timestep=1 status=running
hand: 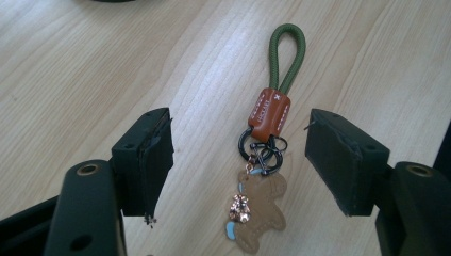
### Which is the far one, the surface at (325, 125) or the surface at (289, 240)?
the surface at (289, 240)

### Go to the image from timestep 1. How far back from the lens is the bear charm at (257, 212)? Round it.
about 0.17 m

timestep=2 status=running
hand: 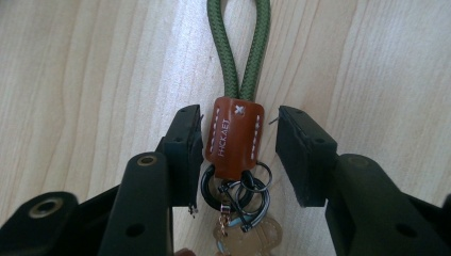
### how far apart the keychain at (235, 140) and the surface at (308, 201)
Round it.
about 0.04 m

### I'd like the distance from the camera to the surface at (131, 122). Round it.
about 0.13 m

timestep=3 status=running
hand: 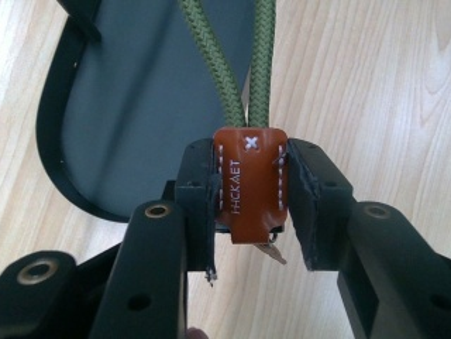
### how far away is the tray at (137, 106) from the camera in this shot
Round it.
about 0.28 m

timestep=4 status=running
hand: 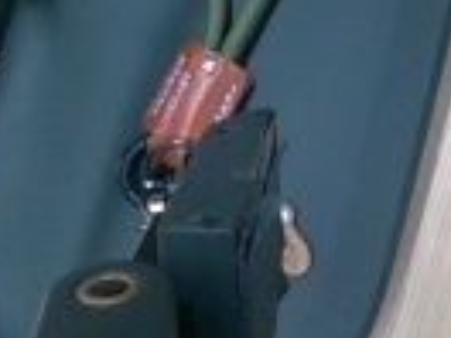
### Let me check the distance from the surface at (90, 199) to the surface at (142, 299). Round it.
about 0.19 m

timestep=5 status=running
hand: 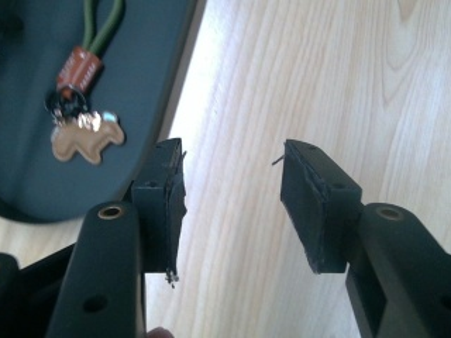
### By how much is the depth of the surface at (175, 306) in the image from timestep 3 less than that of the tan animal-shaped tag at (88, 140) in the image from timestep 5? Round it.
0.18 m

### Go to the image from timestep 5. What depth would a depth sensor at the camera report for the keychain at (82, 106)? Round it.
about 0.24 m

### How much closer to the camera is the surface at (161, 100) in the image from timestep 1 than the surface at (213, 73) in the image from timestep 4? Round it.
0.06 m

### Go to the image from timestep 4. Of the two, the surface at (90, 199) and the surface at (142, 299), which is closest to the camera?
the surface at (142, 299)

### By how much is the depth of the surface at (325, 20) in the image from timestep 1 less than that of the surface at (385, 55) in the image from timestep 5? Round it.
0.04 m

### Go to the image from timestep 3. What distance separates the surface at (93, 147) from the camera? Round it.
about 0.27 m

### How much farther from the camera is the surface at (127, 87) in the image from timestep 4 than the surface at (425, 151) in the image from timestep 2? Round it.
0.15 m

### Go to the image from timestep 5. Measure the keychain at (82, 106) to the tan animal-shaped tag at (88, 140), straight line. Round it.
about 0.03 m

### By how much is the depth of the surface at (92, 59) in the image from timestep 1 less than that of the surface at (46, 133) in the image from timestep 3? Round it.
0.06 m

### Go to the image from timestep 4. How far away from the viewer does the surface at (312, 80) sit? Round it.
about 0.25 m

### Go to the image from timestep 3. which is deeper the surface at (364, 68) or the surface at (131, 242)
the surface at (364, 68)

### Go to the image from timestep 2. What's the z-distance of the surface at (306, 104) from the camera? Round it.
about 0.12 m

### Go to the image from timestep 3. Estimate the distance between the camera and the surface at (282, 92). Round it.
about 0.28 m

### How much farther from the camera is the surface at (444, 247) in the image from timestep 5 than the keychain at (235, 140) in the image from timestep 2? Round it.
0.12 m

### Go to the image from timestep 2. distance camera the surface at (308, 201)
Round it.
about 0.08 m

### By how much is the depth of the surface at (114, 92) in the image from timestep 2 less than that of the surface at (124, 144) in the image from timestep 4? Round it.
0.14 m

